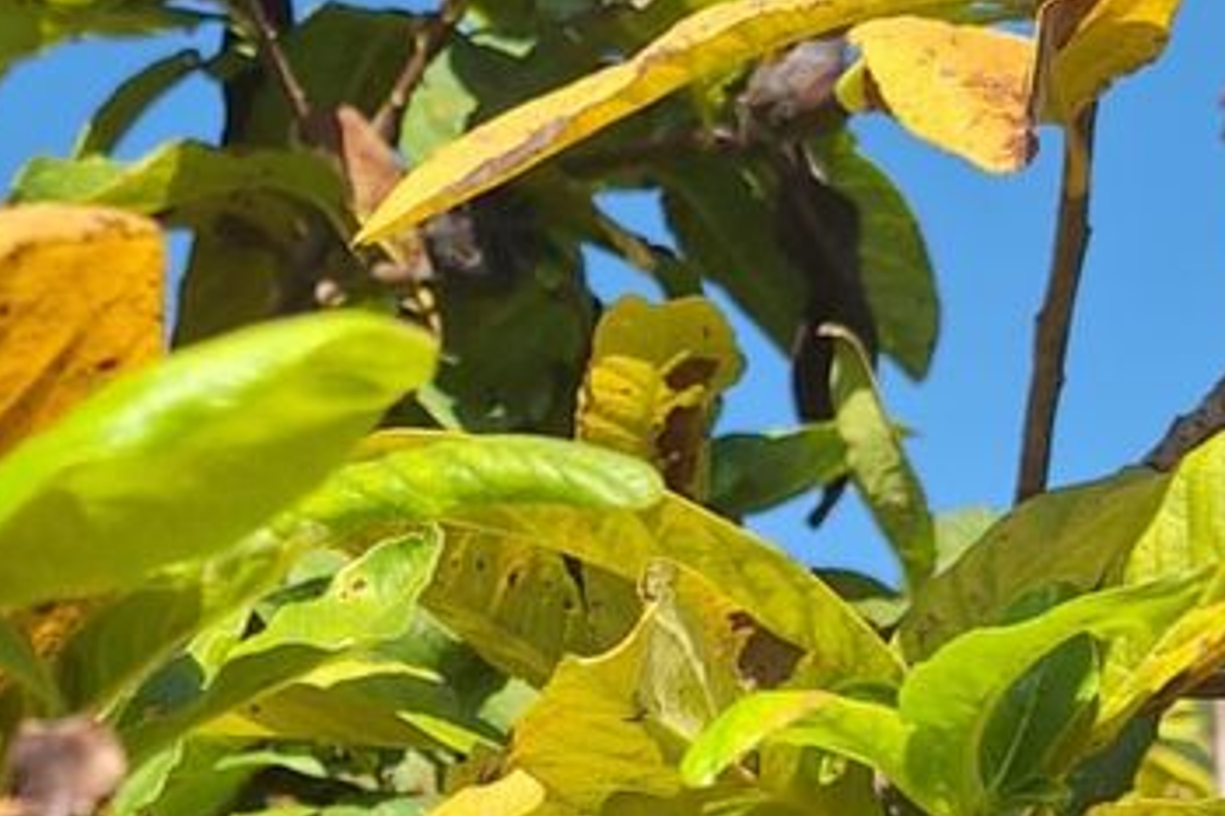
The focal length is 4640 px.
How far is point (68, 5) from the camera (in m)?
0.985
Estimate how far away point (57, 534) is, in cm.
37.5
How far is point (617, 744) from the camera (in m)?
0.578
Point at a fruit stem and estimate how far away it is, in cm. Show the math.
Position in the image: (1058, 302)
Edges: (1030, 499), (1090, 103)
Span in the image = sqrt((1090 - 1030)^2 + (499 - 103)^2) = 401 px
Real span ≈ 6.0 cm
Depth = focal length * real span / span in the image = 4640 * 6.0 / 401 = 69.4 cm
